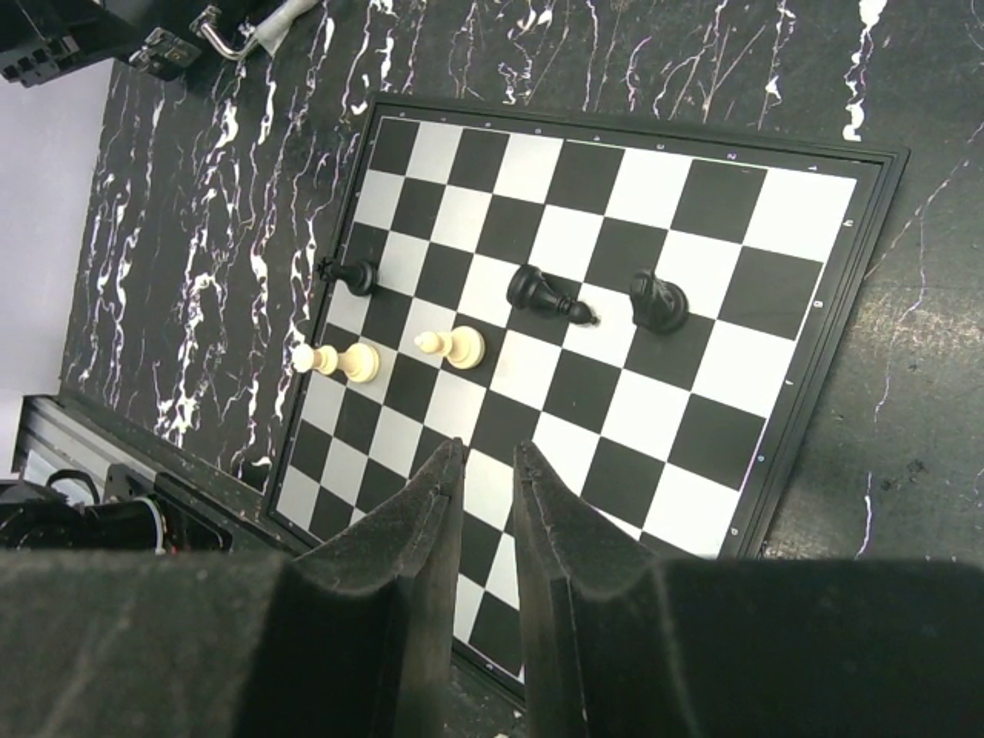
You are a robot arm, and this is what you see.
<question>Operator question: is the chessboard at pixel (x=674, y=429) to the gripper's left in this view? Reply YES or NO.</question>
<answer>NO</answer>
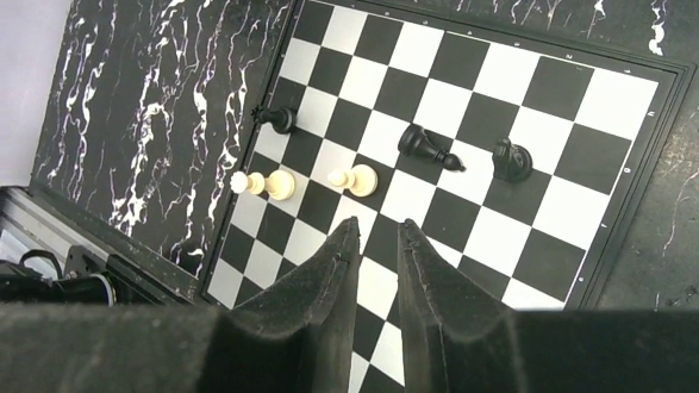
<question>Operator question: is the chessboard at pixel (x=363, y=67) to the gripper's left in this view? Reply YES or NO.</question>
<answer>YES</answer>
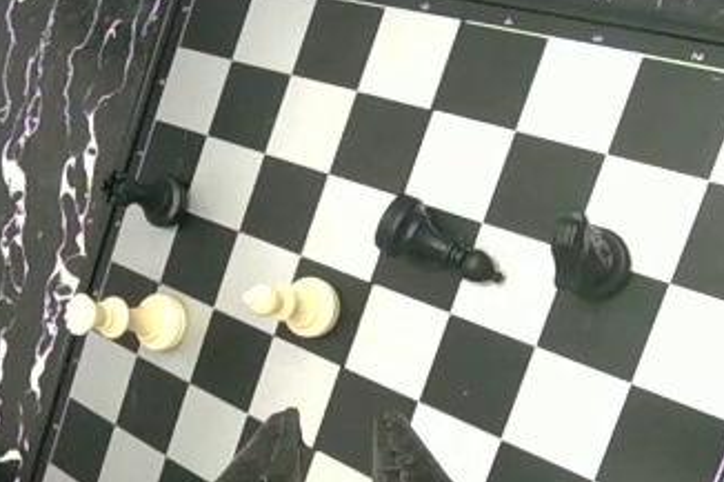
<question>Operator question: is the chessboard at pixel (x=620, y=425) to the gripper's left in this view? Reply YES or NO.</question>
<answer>NO</answer>
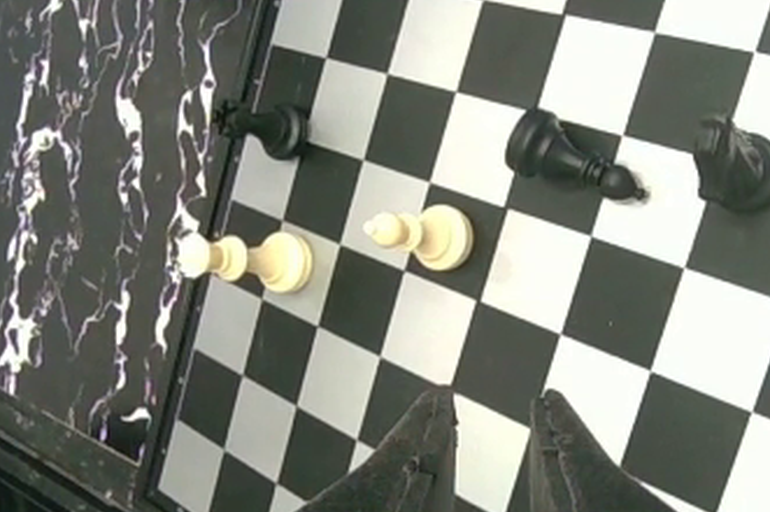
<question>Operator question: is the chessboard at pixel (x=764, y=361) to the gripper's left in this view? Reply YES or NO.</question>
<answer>NO</answer>
